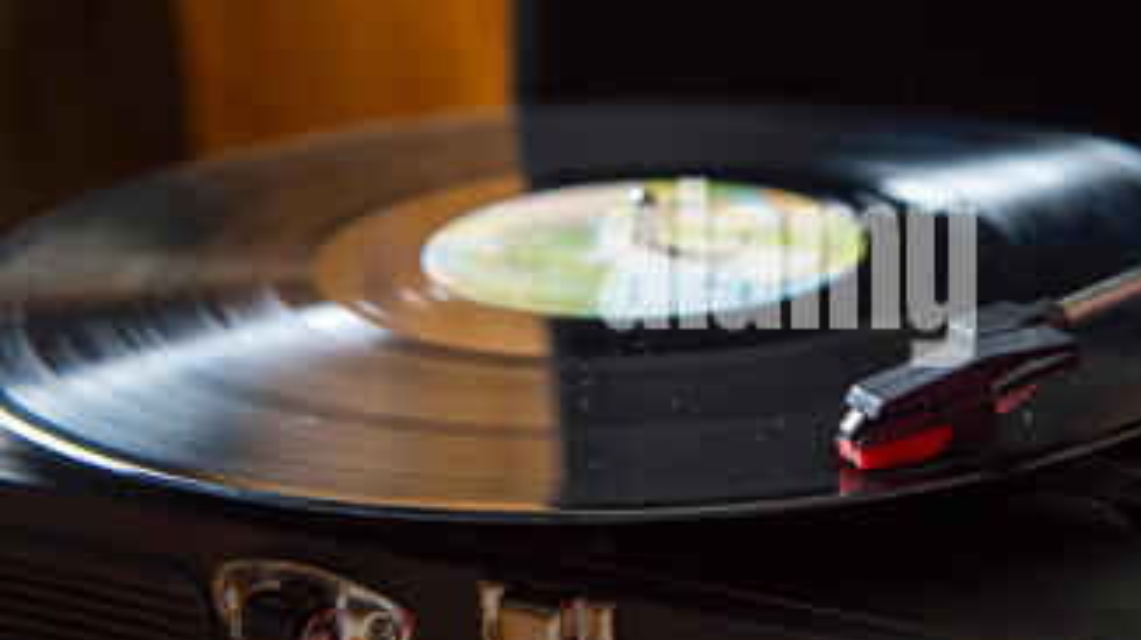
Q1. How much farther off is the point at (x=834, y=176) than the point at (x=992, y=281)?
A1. Roughly 0.101 metres

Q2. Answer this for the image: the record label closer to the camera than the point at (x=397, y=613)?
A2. No

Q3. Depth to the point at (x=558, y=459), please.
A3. Roughly 0.491 metres

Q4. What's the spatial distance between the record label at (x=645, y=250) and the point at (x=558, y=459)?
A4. Roughly 0.150 metres

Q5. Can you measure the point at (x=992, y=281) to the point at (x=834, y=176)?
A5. Roughly 0.110 metres

